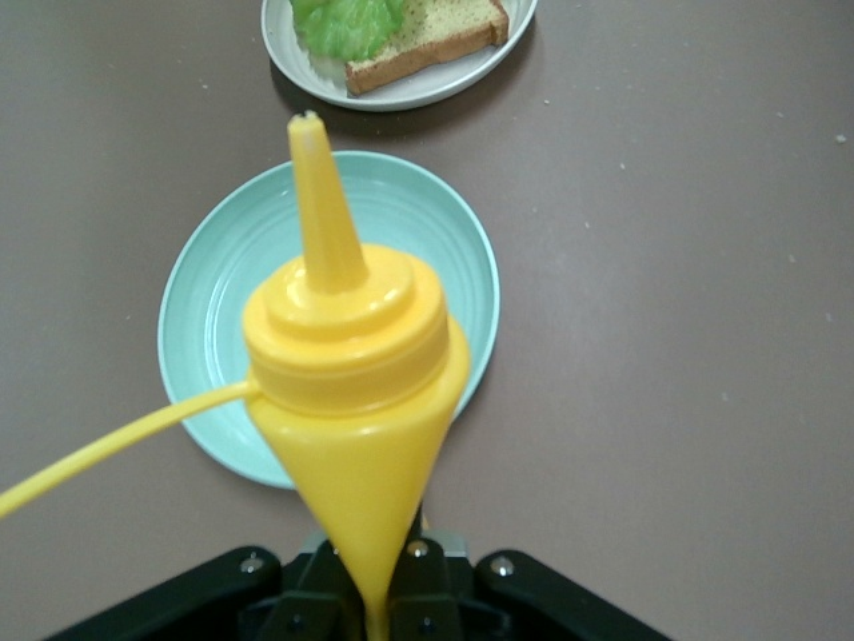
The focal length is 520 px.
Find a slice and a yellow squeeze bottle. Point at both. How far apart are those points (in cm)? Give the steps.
Slice: at (443, 30), depth ≈ 34.7 cm
Yellow squeeze bottle: at (356, 346), depth ≈ 8.8 cm
Gap across the image ≈ 20.3 cm
Depth gap = 34.7 - 8.8 = 25.9 cm
Total distance = sqrt(gap across the image^2 + depth gap^2) = sqrt(20.3^2 + 25.9^2) = 32.9 cm
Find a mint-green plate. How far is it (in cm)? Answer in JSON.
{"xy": [404, 207], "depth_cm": 31.9}
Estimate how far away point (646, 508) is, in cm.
25.8
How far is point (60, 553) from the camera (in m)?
0.296
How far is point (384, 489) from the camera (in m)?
0.097
